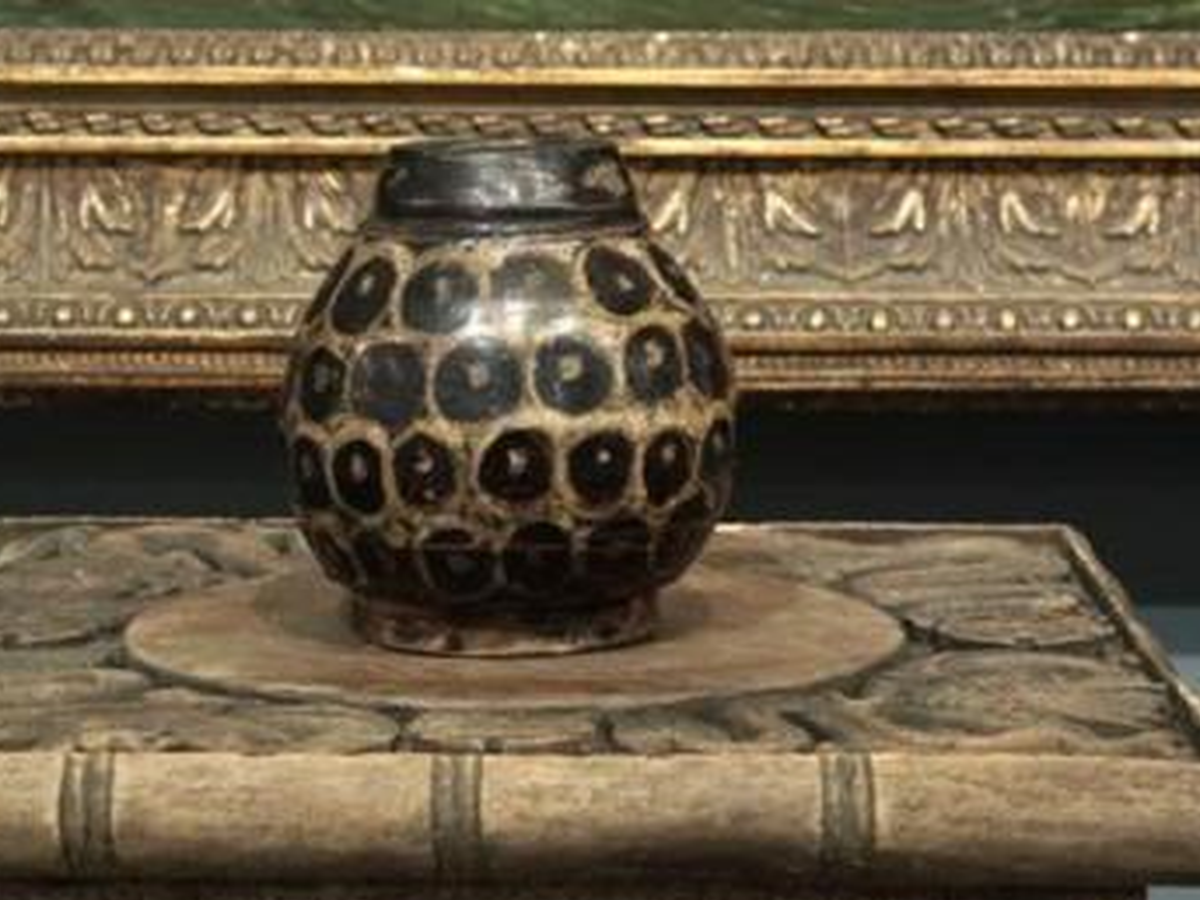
Prompt: Please work out how wide the dark glazed jar at (509, 404) is. Answer in meters. Just the number.
Response: 0.19

Prompt: Okay, and how long is the jar base, in meters? Just the number.
Response: 0.13

Prompt: Whats the length of the jar mouth
Answer in meters. Just the number.
Response: 0.11

